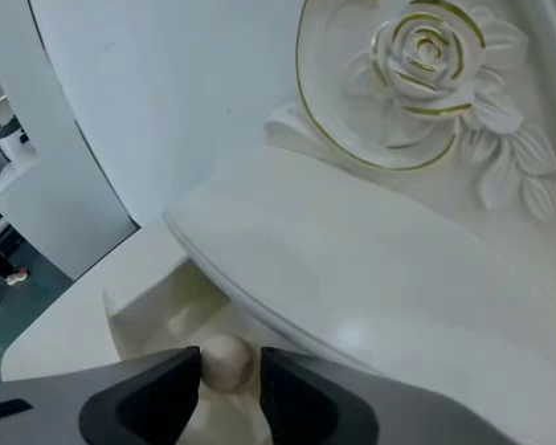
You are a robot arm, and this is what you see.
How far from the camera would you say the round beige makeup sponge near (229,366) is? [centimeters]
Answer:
It's about 9.1cm away.
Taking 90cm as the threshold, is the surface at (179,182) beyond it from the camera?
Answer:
No
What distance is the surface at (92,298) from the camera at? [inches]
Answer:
Close to 6.5in.
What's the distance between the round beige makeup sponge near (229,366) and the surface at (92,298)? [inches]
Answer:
It's about 8.4in.
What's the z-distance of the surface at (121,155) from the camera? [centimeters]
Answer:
That's 54.9cm.
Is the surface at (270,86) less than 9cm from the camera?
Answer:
No
